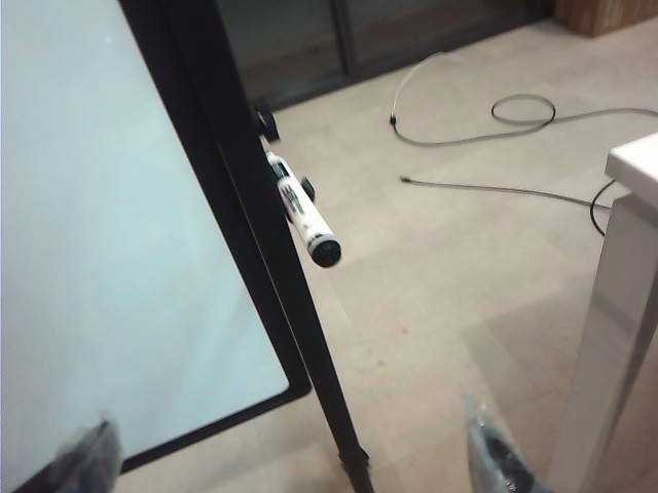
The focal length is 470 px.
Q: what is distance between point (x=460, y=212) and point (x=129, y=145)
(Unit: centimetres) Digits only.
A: 143.0
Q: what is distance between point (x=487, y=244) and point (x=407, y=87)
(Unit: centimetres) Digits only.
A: 120.8
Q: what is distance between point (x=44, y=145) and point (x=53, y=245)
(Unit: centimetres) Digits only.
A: 5.5
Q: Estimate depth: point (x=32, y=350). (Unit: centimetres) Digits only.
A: 26.8
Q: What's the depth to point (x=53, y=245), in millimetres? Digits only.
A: 238
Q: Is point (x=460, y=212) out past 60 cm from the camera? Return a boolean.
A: True
